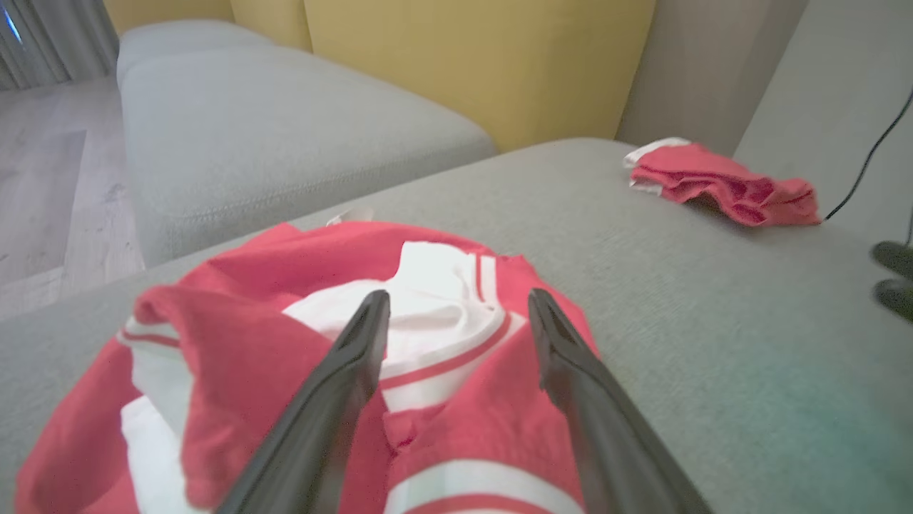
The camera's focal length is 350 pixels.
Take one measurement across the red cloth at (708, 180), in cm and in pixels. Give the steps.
Physical size ≈ 18.9 cm
Edge pixels: (640, 158), (818, 217)
Apparent size = √((818 − 640)² + (217 − 158)²) = 188 px
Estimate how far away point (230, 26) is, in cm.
160.5
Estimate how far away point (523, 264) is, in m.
0.220
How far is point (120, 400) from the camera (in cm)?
13.3
